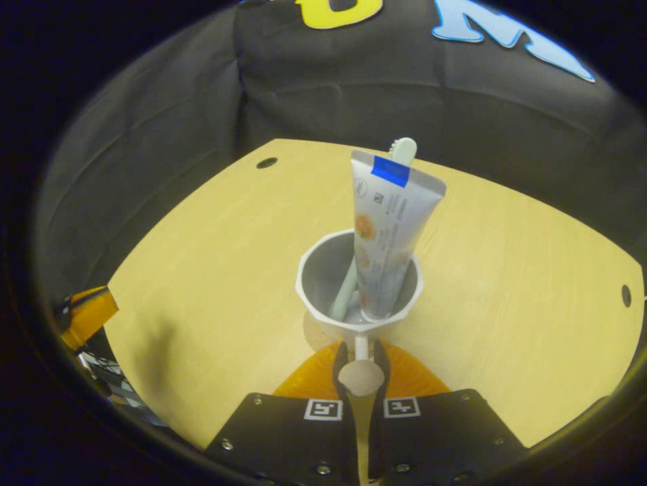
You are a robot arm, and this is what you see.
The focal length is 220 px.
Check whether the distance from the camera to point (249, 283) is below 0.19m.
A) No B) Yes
A
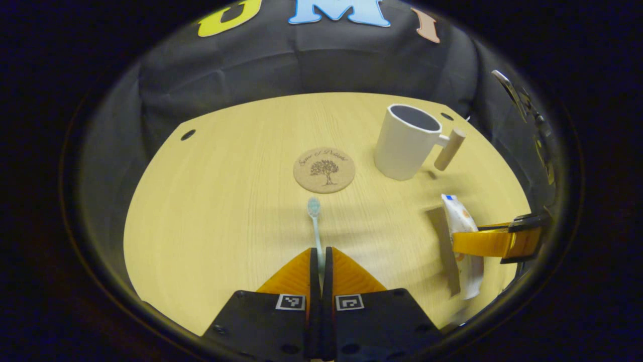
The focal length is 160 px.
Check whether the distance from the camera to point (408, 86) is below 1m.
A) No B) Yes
B
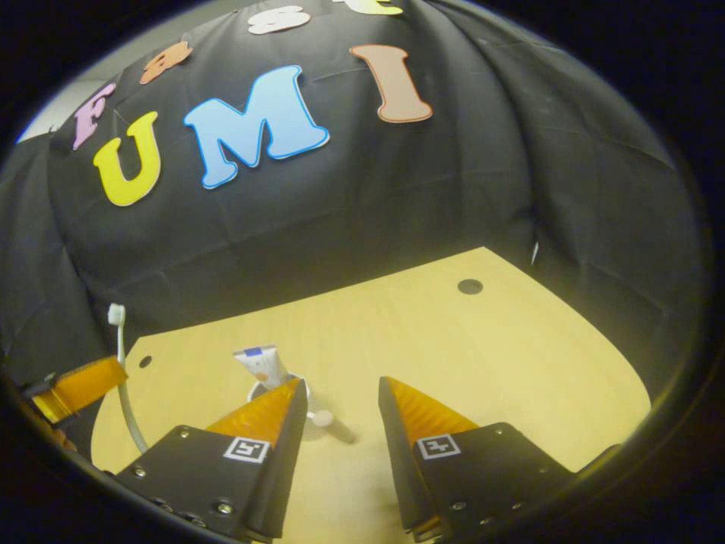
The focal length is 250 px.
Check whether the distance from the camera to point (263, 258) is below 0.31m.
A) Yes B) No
B
